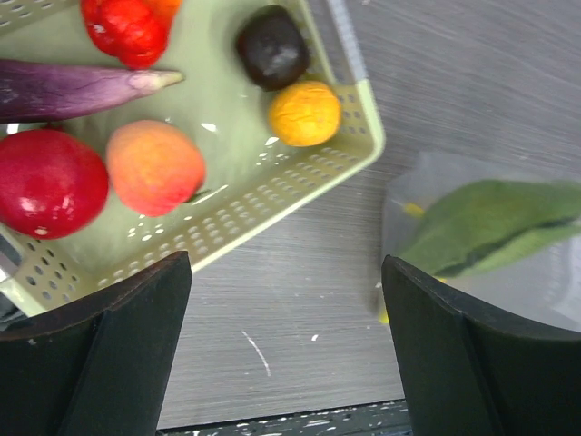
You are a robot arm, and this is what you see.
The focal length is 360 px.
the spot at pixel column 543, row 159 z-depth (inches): 20
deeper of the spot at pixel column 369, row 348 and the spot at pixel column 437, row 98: spot at pixel column 369, row 348
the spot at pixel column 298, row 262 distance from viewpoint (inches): 16
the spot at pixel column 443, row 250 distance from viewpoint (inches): 12
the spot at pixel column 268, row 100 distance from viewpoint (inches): 13
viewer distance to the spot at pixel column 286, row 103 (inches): 12
